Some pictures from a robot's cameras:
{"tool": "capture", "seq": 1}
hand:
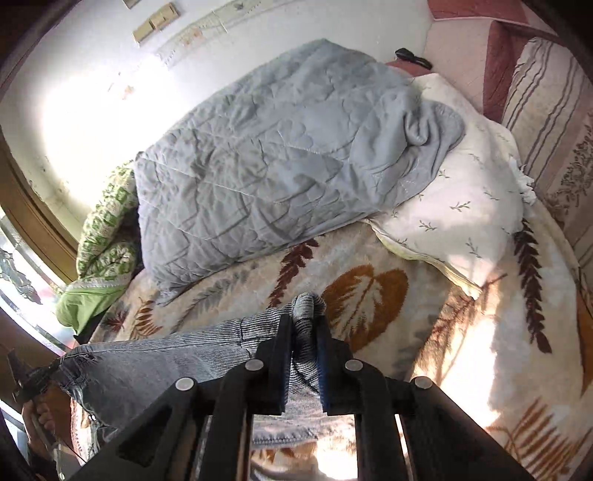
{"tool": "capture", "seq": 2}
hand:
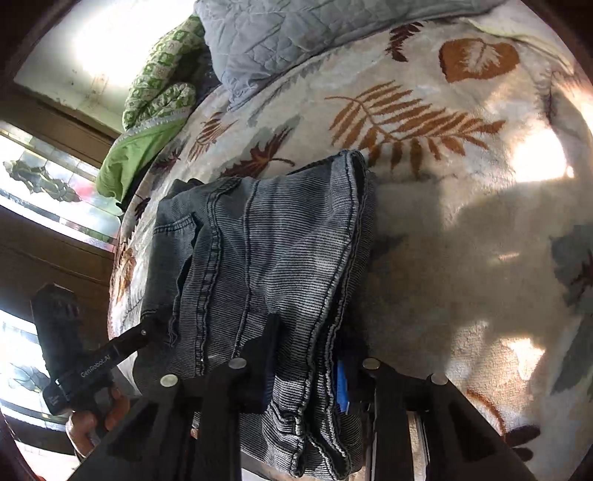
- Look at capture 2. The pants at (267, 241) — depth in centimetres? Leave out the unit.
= 12.6
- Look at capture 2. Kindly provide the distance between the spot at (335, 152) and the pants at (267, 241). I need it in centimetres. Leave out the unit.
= 11.0
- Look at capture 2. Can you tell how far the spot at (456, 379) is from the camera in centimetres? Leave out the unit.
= 8.4
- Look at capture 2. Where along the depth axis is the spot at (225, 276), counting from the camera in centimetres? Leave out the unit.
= 14.2
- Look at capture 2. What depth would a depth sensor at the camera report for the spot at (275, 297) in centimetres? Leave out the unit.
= 11.2
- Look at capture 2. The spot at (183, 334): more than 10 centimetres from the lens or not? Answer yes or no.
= Yes.
